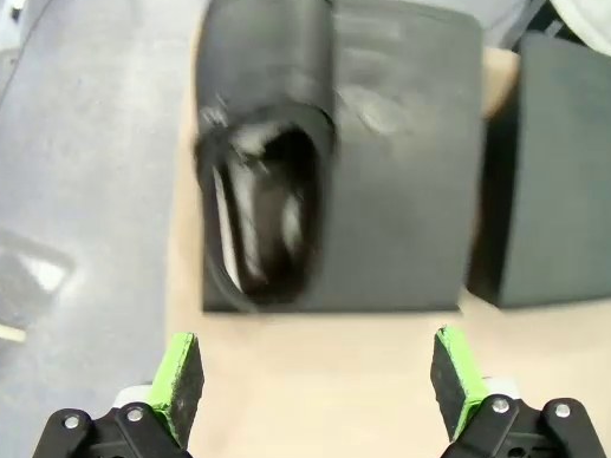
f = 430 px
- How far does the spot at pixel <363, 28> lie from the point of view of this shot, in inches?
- 11.5 inches
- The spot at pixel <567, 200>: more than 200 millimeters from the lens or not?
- Yes
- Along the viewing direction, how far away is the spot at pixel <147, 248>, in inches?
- 48.3 inches
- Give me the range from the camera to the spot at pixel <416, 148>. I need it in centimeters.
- 31.3 centimeters
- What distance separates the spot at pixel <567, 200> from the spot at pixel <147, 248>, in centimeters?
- 114.3 centimeters
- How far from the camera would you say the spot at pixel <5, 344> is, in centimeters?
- 113.5 centimeters
